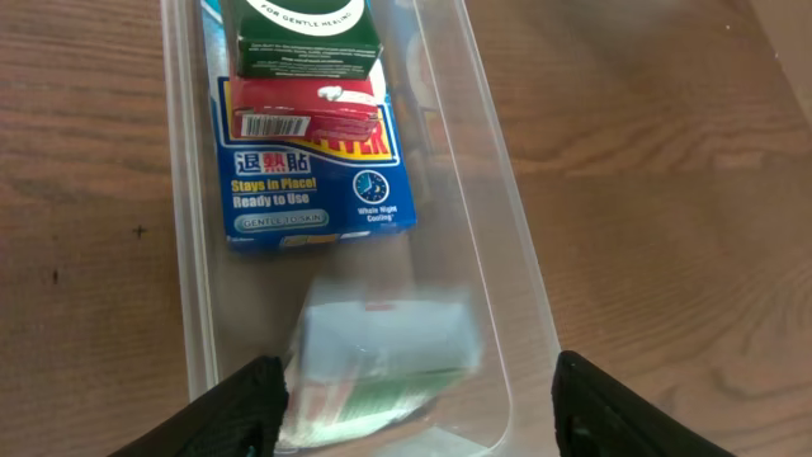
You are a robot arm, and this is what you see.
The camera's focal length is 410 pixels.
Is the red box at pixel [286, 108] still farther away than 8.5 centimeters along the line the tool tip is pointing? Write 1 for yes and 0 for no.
1
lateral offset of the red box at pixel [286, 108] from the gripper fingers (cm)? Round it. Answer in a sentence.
The sideways correction needed to align the end effector with the red box at pixel [286, 108] is 6 centimeters left.
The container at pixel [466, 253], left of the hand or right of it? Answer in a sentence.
To line up with the container at pixel [466, 253], the gripper must shift right.
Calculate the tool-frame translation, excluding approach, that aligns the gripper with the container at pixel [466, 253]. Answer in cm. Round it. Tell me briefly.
Move the gripper 4 centimeters right and 7 centimeters down.
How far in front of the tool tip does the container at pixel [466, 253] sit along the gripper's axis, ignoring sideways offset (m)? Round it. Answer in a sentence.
The forward offset of the container at pixel [466, 253] from the gripper's fingertips along the tool axis is 0.17 meters.
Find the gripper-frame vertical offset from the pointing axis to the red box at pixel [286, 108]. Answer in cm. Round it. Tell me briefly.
Go 4 centimeters up.
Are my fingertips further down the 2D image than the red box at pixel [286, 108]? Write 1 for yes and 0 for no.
1.
